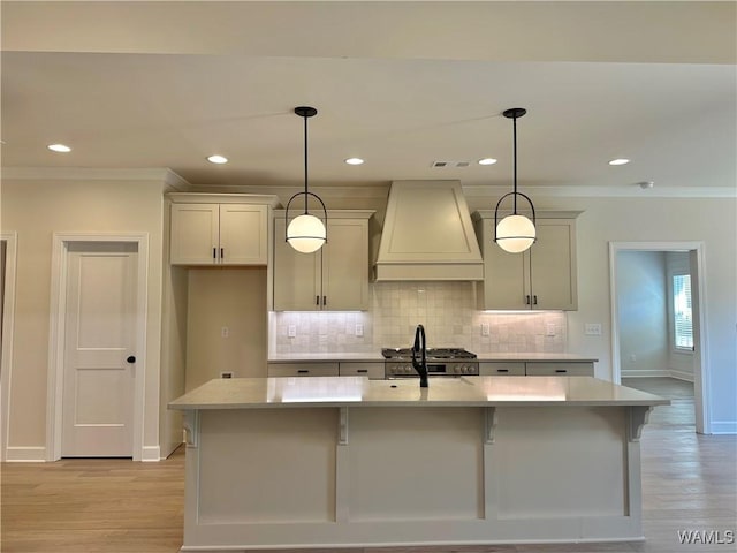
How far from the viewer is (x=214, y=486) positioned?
8.85 ft

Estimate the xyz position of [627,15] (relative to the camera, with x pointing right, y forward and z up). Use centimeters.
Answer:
(135, 242, 137)

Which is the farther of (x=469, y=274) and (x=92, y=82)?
(x=469, y=274)

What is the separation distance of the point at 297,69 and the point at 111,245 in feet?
9.62

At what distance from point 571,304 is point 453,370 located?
145cm

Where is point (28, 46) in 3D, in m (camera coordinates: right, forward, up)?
(-1.67, 2.27, 1.13)

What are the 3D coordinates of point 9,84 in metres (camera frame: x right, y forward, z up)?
(-1.99, 2.57, 1.06)

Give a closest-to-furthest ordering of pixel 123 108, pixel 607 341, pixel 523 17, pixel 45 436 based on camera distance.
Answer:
pixel 523 17
pixel 123 108
pixel 45 436
pixel 607 341

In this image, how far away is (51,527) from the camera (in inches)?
117

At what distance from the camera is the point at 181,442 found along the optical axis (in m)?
4.68

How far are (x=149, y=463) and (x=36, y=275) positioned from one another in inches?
78.6

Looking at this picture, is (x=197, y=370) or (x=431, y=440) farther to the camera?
(x=197, y=370)

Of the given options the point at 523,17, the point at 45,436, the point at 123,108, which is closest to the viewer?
the point at 523,17

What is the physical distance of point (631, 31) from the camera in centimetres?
243

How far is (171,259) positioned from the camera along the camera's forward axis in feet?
14.4

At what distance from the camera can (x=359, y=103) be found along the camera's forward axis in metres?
2.83

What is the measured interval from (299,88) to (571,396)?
7.58 feet

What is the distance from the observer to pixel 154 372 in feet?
13.8

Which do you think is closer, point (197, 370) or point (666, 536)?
point (666, 536)

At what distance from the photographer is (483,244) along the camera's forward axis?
475cm

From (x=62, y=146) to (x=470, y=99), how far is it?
312 cm

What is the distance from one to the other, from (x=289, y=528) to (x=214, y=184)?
11.3 ft

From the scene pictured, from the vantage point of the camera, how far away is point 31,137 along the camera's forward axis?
3.41 m
